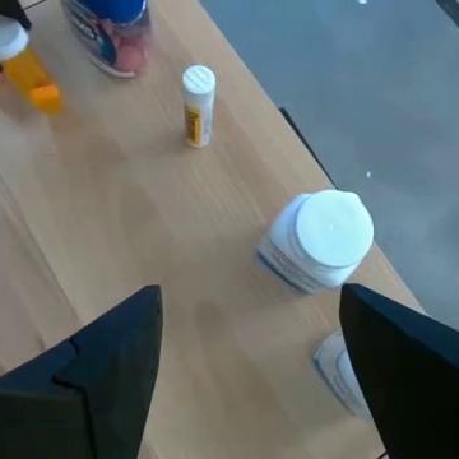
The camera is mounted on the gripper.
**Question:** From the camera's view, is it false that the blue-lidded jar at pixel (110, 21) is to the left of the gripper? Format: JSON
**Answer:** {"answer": "no"}

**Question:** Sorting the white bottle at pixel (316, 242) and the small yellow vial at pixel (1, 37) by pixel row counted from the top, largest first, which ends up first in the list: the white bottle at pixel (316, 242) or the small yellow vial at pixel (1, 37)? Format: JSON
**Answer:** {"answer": "the white bottle"}

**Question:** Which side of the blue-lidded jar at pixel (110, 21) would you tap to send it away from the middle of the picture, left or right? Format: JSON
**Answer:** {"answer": "right"}

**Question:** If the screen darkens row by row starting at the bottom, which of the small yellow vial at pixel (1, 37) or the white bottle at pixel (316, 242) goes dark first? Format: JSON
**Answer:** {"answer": "the white bottle"}

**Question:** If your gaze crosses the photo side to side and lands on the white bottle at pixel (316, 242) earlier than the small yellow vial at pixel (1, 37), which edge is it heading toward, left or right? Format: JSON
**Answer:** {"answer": "left"}

